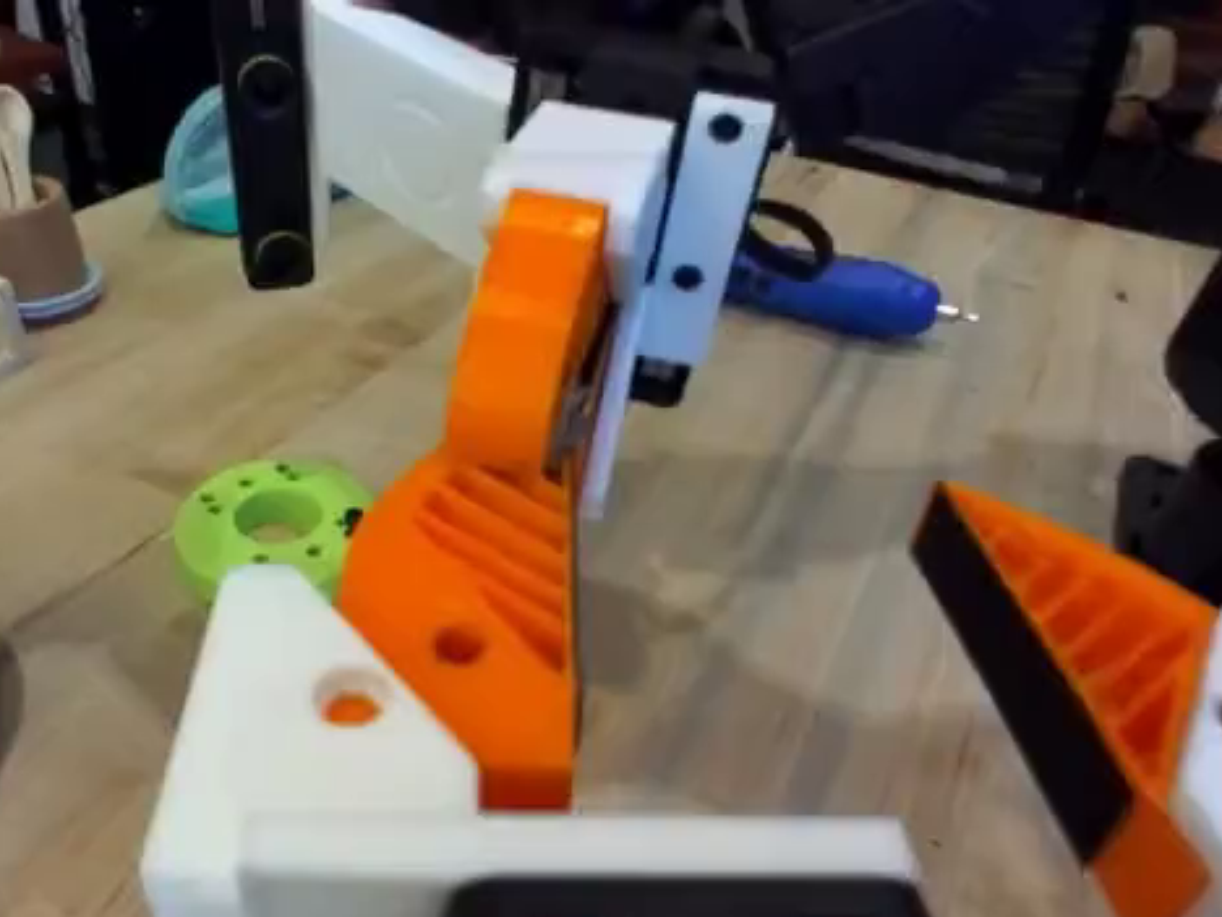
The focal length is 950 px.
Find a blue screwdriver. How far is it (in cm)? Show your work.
Position in the image: (870, 299)
Edge pixels: (845, 333), (860, 259)
Span in pixels = sqrt((860 - 845)**2 + (333 - 259)**2) = 76 px
Actual span ~ 4.7 cm
Depth = focal length * actual span / span in pixels = 950 * 4.7 / 76 = 58.8 cm
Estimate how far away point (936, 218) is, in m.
0.791
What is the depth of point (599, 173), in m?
0.182
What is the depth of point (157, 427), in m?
0.495
